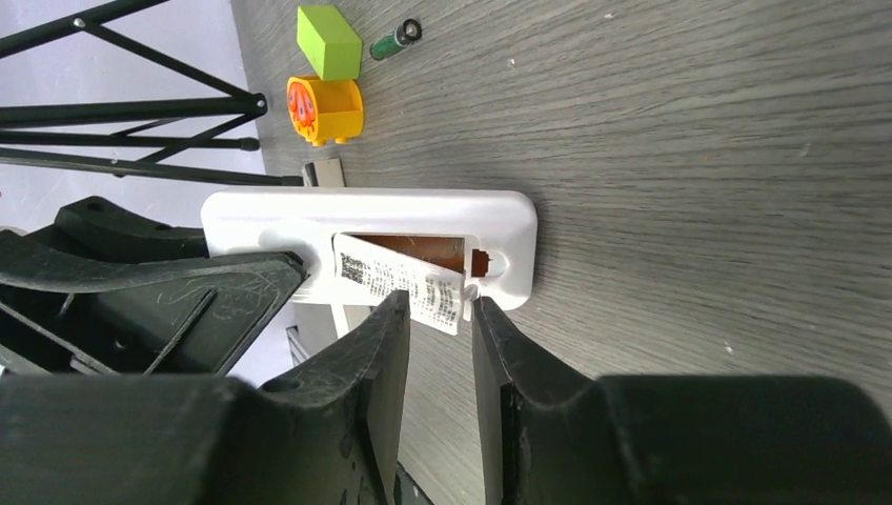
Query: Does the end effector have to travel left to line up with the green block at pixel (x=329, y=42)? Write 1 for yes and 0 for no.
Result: 1
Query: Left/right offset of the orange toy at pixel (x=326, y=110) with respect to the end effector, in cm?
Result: left: 7.4 centimeters
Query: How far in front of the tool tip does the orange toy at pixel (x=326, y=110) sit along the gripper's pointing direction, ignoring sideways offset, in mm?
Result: approximately 167 millimeters
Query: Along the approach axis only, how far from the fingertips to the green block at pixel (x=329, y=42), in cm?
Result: approximately 18.1 centimeters
